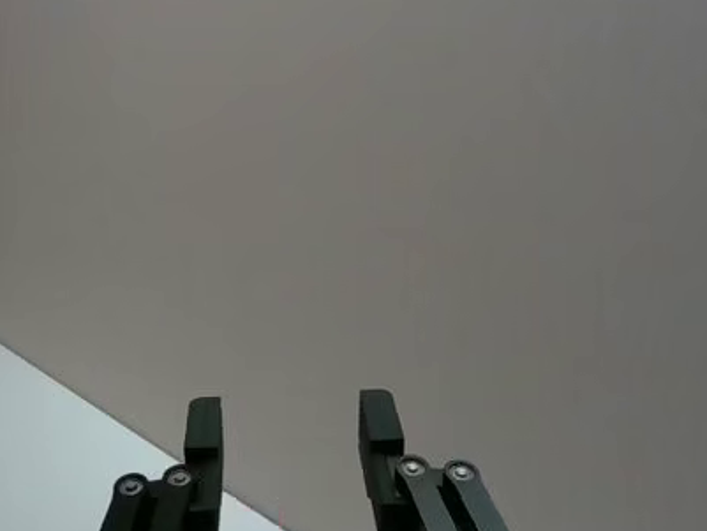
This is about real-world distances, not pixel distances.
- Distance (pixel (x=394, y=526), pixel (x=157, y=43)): 0.470 m
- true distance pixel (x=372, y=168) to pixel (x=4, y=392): 0.427 m
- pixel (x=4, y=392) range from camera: 0.616 m
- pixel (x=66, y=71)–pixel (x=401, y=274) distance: 0.398 m
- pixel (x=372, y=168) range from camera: 0.413 m
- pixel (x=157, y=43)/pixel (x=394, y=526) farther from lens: pixel (x=157, y=43)
